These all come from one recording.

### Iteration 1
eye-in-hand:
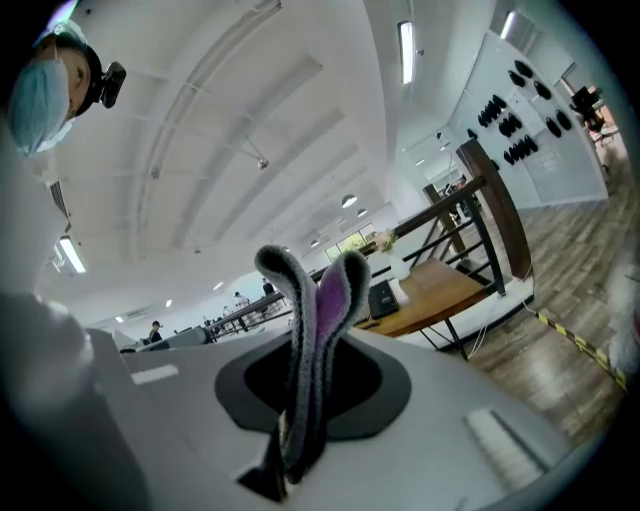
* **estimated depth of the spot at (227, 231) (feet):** 17.7

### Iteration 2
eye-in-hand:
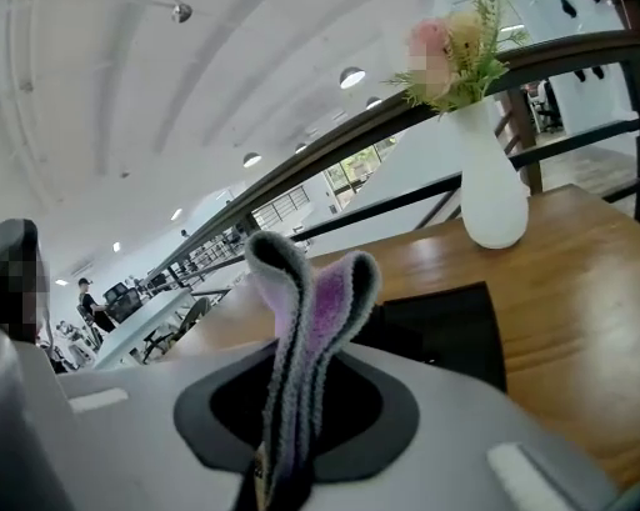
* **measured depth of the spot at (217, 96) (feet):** 10.8
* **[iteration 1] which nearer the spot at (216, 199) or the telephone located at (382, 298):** telephone located at (382, 298)
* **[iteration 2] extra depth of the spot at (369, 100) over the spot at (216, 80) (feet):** 6.1
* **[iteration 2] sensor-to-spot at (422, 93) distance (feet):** 0.6
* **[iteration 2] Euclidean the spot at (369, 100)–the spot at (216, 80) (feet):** 13.9
